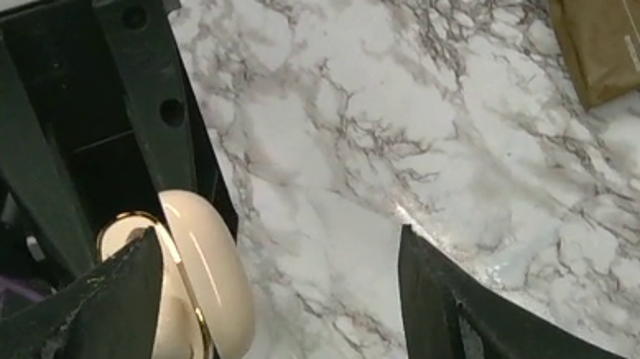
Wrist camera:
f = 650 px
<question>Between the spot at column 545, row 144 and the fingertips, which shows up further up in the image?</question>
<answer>The spot at column 545, row 144 is further up in the image.</answer>
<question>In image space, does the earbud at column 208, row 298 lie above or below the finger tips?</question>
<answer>The earbud at column 208, row 298 appears below the finger tips in the picture.</answer>
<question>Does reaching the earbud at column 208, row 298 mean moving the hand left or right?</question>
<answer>Left, I think.</answer>
